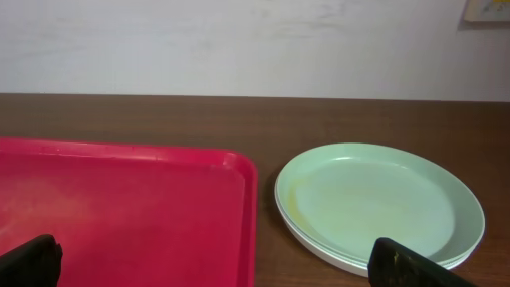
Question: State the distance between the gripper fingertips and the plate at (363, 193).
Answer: 31.4cm away.

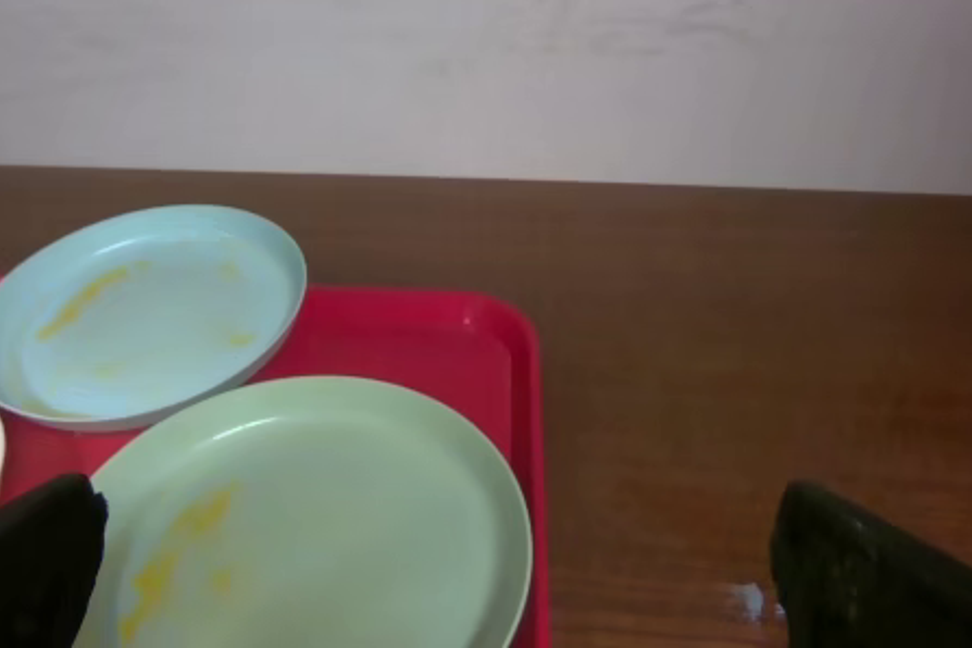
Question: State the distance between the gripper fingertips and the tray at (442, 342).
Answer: 31.9cm away.

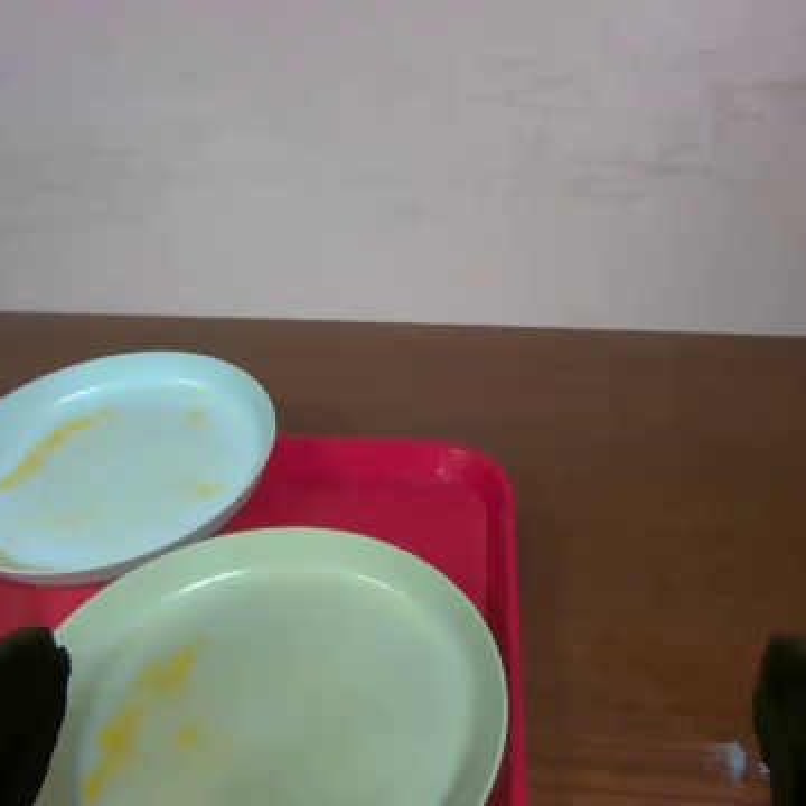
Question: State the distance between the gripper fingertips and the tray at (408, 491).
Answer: 32.1cm away.

